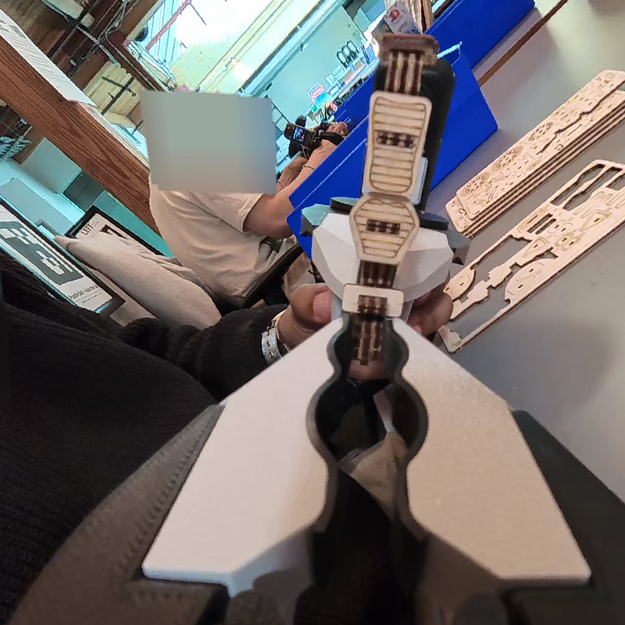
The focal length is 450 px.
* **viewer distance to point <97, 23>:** 558.9 centimetres
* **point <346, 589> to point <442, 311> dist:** 16.4 centimetres
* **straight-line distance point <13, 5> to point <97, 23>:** 91.0 centimetres
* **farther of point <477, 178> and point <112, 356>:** point <477, 178>
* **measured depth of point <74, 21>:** 536.6 centimetres
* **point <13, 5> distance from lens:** 483.9 centimetres
